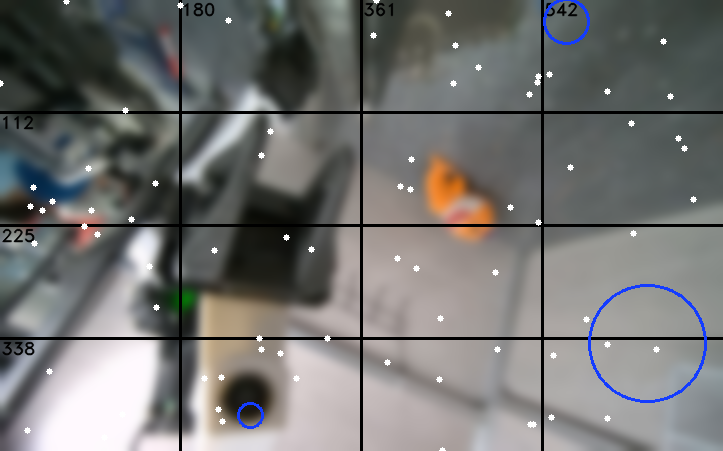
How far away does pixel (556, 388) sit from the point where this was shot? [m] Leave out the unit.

0.589

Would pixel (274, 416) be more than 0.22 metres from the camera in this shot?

no

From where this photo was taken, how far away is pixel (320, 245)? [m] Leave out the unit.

0.139

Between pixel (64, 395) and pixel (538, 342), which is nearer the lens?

pixel (64, 395)

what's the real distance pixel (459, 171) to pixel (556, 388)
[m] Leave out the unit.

0.519

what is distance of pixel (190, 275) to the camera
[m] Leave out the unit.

0.132

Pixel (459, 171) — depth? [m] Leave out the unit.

0.638

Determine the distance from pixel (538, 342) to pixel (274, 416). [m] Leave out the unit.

0.794

